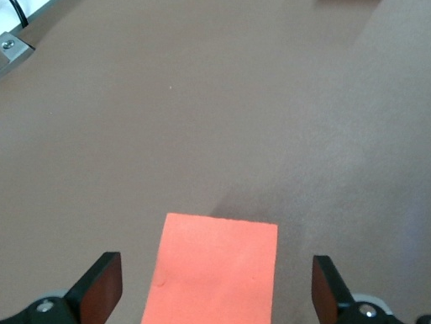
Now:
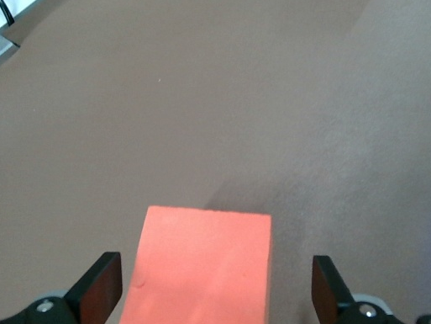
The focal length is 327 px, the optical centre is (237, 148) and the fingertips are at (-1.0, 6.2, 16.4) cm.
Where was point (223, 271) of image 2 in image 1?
[234, 274]
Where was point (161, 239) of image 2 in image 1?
[179, 243]
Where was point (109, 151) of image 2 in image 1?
[120, 156]
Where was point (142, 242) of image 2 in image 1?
[162, 246]
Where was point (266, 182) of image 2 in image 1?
[270, 189]
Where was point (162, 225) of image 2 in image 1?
[180, 230]
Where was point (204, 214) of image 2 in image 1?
[217, 221]
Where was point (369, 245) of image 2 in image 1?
[364, 250]
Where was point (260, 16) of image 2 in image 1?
[266, 27]
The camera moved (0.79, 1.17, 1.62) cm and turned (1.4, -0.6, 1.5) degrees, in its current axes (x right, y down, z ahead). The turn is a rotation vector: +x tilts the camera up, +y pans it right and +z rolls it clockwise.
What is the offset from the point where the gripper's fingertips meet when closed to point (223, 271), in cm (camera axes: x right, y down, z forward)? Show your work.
Match in image 1: (234, 274)
Lens distortion: small
Corrected for the turn = (234, 274) rotated by (-1.4, 0.6, -1.5) degrees = (241, 283)
Shift in x = 241 - 223 = 18 px
Pixels from centre = 241 - 237 = 4 px
Depth = (focal length · move right - pixels from centre · move ahead) / shift = (327 · 0.79 - 4 · 1.62) / 18 = (258.33 - 6.48) / 18 = 251.85 / 18 = 14.0 cm
Right of the camera = (x - centre x) · depth / focal length = (223 - 237) · 14.0 / 327 = -0.6 cm
Down from the camera = (y - centre y) · depth / focal length = (271 - 148) · 14.0 / 327 = 5.3 cm
Offset = (right, down, depth) - fingertips = (-0.6, 5.3, 14.0) - (-1.0, 6.2, 16.4) = (0.4, -0.9, -2.4) cm
If I closed now, would that point be between the fingertips? maybe
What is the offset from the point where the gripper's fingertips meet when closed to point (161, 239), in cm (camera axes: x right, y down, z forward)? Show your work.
Match in image 1: (179, 243)
Lens distortion: small
Corrected for the turn = (179, 243) rotated by (-1.4, 0.6, -1.5) degrees = (185, 253)
Shift in x = 185 - 161 = 24 px
Pixels from centre = 185 - 237 = -52 px
Depth = (focal length · move right - pixels from centre · move ahead) / shift = (327 · 0.79 - (-52) · 1.62) / 24 = (258.33 - (-84.24)) / 24 = 342.57 / 24 = 14.3 cm
Right of the camera = (x - centre x) · depth / focal length = (161 - 237) · 14.3 / 327 = -3.3 cm
Down from the camera = (y - centre y) · depth / focal length = (239 - 148) · 14.3 / 327 = 4.0 cm
Offset = (right, down, depth) - fingertips = (-3.3, 4.0, 14.3) - (-1.0, 6.2, 16.4) = (-2.3, -2.2, -2.1) cm
If I closed now, would that point be between the fingertips? no
